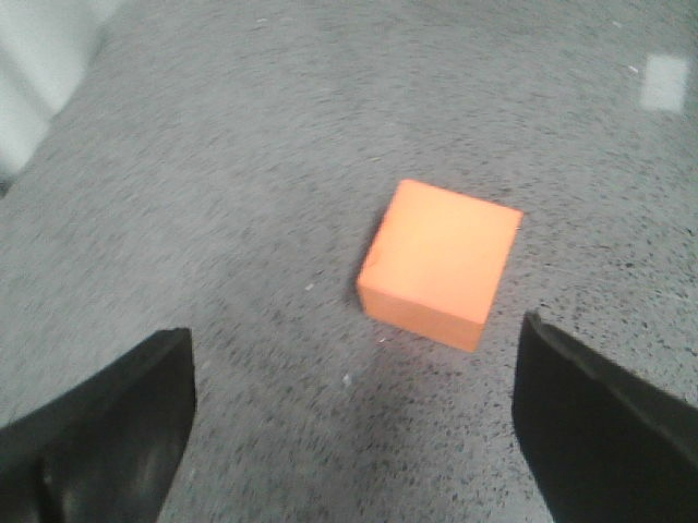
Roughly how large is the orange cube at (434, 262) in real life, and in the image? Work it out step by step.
Real span ≈ 7.7 cm
Endpoints: (411, 330), (458, 194)
Span in the image = √((458 − 411)² + (330 − 194)²) = 144 px
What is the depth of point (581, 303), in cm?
29.5
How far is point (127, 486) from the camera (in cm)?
8.1
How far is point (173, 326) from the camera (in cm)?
32.2
